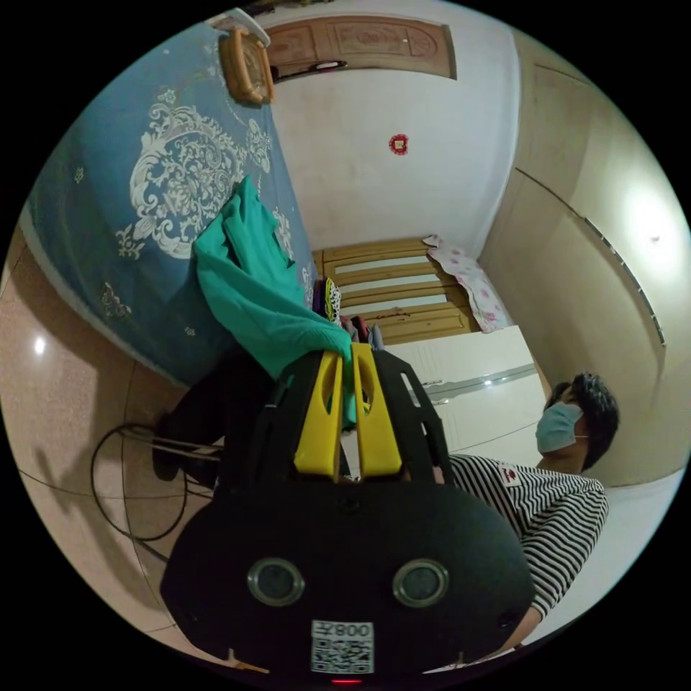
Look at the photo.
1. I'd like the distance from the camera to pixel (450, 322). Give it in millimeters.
~2524 mm
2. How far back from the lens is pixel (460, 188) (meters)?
~2.322 m
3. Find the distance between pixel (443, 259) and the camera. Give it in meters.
~2.920 m
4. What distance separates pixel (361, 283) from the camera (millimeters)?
~3020 mm
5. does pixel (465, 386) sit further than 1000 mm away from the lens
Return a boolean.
true
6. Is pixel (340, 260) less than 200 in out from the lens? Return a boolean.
true
